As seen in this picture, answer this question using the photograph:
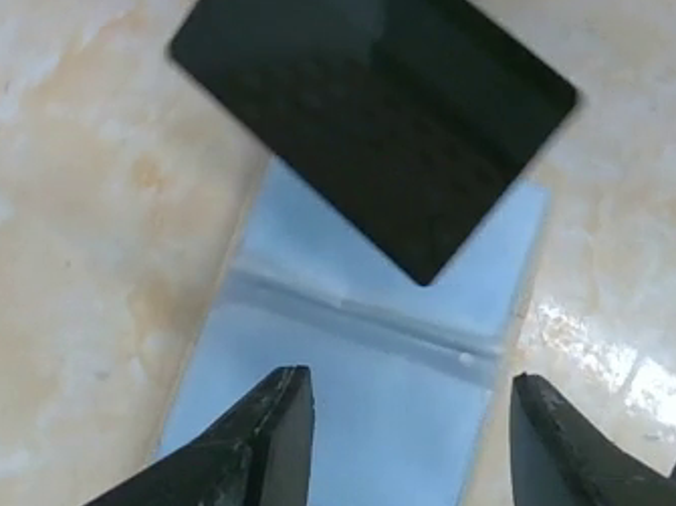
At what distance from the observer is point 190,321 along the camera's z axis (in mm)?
299

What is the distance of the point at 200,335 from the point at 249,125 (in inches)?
4.47

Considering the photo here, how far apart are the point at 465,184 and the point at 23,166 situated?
193 millimetres

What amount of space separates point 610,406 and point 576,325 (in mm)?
30

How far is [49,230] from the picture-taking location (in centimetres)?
30.8

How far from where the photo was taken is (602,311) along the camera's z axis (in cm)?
30.1

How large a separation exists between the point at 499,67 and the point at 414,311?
129 millimetres

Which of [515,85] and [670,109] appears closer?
[515,85]

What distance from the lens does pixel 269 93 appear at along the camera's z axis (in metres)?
0.196

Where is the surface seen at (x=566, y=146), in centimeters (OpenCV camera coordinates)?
(8.5, -4.0, 31.9)

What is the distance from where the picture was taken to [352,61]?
0.618ft

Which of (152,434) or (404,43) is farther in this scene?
(152,434)

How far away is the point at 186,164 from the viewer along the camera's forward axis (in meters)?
0.316

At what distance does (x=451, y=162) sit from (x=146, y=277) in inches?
6.06

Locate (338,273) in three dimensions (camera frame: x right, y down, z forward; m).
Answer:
(0.001, 0.007, 0.296)

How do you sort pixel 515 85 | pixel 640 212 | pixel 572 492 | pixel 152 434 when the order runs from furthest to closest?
pixel 640 212 → pixel 152 434 → pixel 515 85 → pixel 572 492

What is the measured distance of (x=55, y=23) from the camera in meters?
0.332

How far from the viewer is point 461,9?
18.1cm

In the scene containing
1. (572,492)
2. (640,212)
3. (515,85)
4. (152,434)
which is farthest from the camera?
(640,212)

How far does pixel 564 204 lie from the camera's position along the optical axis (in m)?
0.312

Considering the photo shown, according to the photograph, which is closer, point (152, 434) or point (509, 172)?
point (509, 172)

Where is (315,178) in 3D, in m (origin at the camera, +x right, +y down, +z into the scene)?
(-0.004, -0.016, 0.192)

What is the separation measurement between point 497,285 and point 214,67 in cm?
13.4
